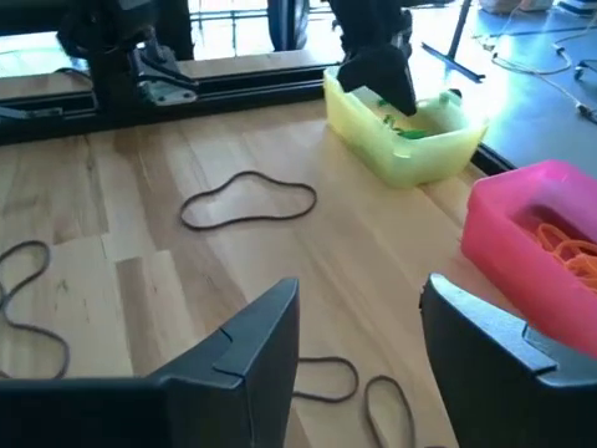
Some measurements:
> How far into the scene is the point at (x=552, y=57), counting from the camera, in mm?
3218 mm
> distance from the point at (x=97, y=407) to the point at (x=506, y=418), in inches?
2 in
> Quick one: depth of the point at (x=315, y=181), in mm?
440 mm
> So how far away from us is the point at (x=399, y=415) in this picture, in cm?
26 cm
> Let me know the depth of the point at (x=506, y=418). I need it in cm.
6 cm
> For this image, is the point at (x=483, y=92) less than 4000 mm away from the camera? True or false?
True
